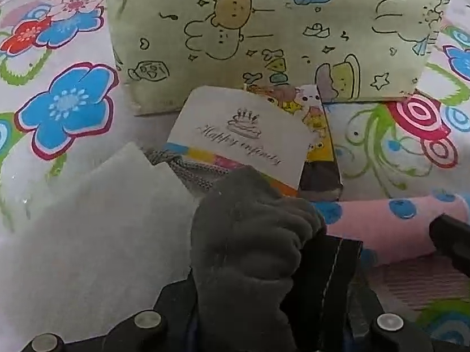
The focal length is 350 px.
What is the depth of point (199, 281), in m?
0.09
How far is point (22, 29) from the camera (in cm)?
28.5
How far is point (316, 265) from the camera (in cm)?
9.3
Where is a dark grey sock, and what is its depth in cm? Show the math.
Position in the image: (250, 233)
Edge pixels: (191, 247), (295, 270)
Apparent size = sqrt((295 - 191)**2 + (270 - 247)**2) = 107 px
Actual size ~ 2.9 cm
Distance = focal length * actual size / apparent size = 350 * 2.9 / 107 = 9.5 cm
